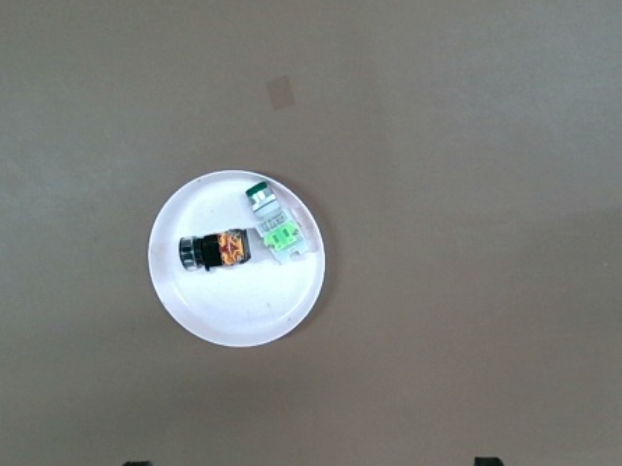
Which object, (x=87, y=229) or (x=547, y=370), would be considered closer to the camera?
(x=547, y=370)

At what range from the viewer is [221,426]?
0.603 m

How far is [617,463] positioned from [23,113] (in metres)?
0.744

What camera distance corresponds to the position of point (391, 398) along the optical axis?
1.897 ft

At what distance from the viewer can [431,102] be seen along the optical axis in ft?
1.794

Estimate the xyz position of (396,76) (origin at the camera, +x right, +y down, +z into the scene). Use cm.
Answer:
(8.7, -15.7, 54.9)

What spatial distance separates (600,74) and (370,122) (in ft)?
0.767

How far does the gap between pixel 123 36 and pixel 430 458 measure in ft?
1.816

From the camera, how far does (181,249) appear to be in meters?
0.559

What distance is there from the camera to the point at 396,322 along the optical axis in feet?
1.872

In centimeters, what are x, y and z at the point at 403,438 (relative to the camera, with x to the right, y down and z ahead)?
(10.3, 22.9, 58.1)

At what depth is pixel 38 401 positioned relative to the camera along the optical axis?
0.625 meters

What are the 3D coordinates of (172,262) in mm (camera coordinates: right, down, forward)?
(-147, 33, 589)

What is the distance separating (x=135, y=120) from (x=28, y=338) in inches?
10.72

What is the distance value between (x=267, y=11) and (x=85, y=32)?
18.8cm

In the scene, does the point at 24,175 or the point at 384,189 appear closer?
the point at 384,189

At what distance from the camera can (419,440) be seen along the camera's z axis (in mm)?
579

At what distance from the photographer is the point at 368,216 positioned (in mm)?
564

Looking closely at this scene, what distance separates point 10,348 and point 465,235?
20.40 inches

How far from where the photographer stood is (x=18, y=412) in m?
0.629

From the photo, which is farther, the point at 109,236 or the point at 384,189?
the point at 109,236
